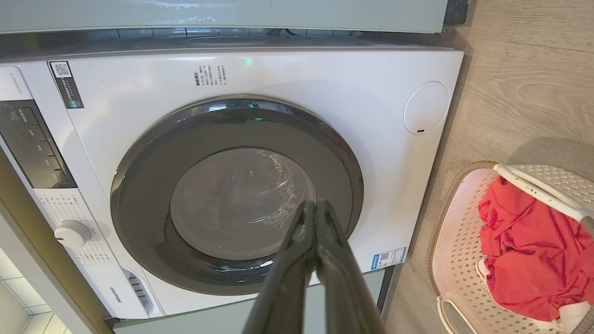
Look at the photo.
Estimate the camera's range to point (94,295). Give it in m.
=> 0.614
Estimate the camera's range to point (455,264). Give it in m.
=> 0.483
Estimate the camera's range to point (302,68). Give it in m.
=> 0.448
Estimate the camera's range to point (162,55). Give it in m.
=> 0.406
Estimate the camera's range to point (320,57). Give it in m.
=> 0.446
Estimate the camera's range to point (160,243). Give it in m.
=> 0.540
